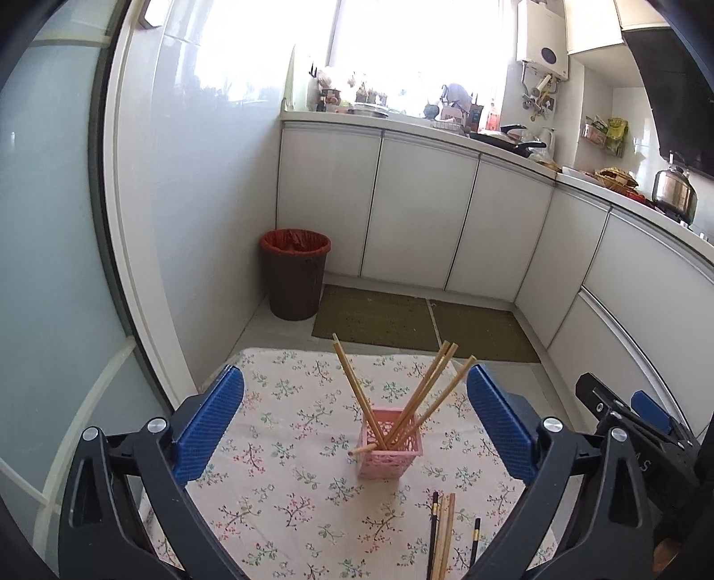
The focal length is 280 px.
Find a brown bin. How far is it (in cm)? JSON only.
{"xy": [295, 277], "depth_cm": 95.2}
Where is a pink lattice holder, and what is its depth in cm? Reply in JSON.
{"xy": [392, 443], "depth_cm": 34.9}
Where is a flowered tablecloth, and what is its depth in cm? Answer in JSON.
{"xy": [286, 500], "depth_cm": 29.7}
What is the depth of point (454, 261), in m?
1.184
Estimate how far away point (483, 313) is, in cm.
128.0
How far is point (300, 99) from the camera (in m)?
0.962
